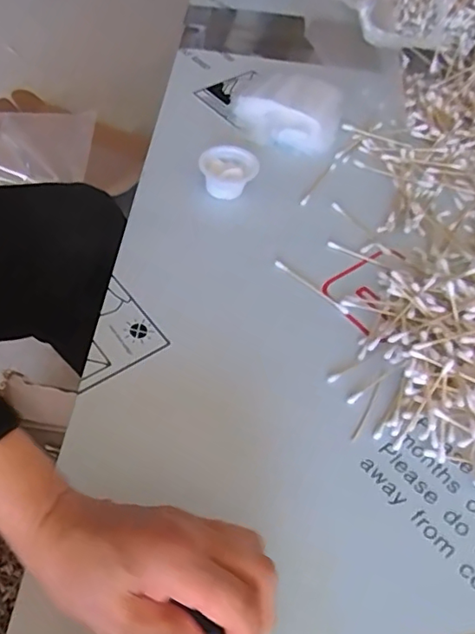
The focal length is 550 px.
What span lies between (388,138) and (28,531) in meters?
0.519

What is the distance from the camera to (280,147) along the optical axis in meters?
0.583

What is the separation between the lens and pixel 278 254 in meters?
0.494

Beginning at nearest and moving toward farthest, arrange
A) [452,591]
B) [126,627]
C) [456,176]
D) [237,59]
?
[126,627] → [452,591] → [456,176] → [237,59]

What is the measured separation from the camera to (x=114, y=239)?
0.458 meters

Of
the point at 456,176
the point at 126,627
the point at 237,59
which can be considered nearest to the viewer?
the point at 126,627

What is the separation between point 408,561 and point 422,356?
0.138m

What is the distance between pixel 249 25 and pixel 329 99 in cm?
25.2

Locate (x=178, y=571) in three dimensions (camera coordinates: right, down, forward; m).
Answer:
(-0.030, 0.119, 0.253)

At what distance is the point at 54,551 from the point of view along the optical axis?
256 millimetres

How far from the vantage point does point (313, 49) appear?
68.9 cm

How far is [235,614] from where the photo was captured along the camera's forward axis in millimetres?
261

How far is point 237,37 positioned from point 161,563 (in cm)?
69.9

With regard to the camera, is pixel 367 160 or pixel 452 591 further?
pixel 367 160

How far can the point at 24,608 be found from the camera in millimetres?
295

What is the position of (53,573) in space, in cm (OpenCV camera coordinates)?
(-9.2, 12.7, 25.4)

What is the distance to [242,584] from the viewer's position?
0.889ft

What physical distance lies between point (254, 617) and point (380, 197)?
1.335 feet

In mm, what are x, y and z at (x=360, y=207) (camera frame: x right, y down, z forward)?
(103, -100, 546)

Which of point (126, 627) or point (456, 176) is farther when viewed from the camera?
point (456, 176)

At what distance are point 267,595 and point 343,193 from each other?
38.6 centimetres

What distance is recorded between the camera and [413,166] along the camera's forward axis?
586mm

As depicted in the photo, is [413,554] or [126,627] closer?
[126,627]
